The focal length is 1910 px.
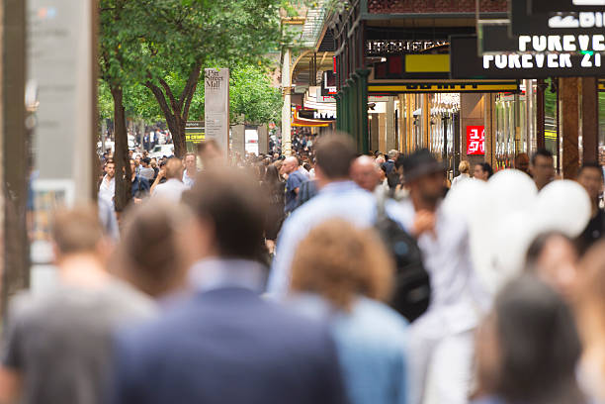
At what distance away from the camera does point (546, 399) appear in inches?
201

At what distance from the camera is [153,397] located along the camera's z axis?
527cm

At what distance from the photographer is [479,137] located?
55.9m

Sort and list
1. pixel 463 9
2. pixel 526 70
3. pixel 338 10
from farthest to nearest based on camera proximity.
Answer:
pixel 338 10 > pixel 463 9 > pixel 526 70

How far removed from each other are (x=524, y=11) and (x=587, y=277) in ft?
34.9

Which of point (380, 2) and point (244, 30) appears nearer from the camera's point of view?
point (380, 2)

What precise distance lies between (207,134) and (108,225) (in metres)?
21.8

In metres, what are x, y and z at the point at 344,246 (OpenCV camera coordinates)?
(0.14, 0.15, 6.44)

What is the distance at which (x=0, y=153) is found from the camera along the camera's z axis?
34.4 feet

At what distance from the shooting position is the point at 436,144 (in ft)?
224

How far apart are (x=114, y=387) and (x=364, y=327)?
1.58 m

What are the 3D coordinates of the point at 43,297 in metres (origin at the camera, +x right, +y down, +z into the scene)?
(-0.90, 0.33, 6.61)

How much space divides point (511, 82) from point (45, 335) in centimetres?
3273

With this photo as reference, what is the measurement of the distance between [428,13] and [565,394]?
2130 cm

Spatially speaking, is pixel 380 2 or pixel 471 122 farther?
pixel 471 122

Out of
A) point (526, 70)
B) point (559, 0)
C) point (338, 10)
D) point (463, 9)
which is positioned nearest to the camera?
point (559, 0)

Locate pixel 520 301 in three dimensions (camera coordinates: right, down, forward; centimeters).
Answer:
(59, 27, 514)

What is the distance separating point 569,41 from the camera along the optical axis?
17479 millimetres

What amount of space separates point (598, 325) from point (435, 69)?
83.0 feet

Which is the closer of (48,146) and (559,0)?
(48,146)

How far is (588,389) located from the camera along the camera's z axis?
5901 millimetres

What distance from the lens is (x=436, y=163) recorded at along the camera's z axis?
1093 cm

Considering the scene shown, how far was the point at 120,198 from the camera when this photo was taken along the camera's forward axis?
3398 centimetres
